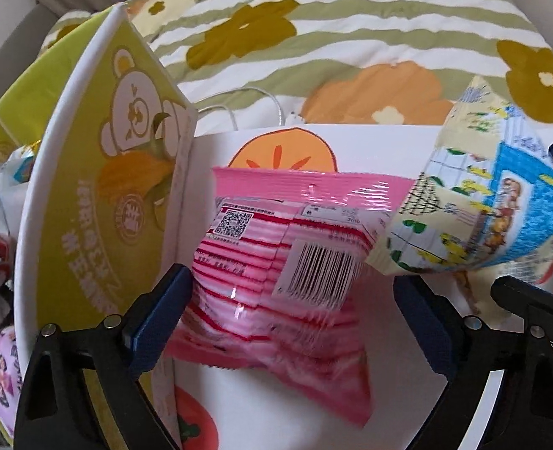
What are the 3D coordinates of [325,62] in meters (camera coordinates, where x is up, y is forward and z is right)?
(0.279, 0.381, 0.082)

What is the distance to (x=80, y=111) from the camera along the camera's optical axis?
0.258 feet

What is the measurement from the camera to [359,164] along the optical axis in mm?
158

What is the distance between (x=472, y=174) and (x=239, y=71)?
0.47 meters

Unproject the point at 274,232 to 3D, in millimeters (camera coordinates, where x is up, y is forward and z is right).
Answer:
(-3, 102, -1)

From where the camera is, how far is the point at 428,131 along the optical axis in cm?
15.3

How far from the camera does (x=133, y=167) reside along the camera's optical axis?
0.399ft

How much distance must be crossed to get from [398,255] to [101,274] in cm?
12.4

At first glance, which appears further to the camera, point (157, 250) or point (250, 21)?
point (250, 21)

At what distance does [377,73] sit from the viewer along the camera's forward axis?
0.37 meters

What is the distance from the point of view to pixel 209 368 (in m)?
0.15

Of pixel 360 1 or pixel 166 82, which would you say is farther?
pixel 360 1

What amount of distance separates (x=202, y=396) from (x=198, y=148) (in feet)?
0.60

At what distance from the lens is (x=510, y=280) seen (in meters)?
0.07

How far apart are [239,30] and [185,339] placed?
1.978ft

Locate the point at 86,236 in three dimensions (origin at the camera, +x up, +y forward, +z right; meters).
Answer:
(-0.008, 0.090, -0.081)

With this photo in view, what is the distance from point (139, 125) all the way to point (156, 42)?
693 mm

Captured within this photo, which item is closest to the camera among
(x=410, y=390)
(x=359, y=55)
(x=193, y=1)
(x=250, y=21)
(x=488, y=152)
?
(x=488, y=152)

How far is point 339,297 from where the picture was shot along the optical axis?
0.09m

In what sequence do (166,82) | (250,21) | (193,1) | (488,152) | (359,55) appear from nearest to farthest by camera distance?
(488,152) → (166,82) → (359,55) → (250,21) → (193,1)

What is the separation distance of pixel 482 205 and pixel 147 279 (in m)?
0.16

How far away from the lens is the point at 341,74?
37.6cm
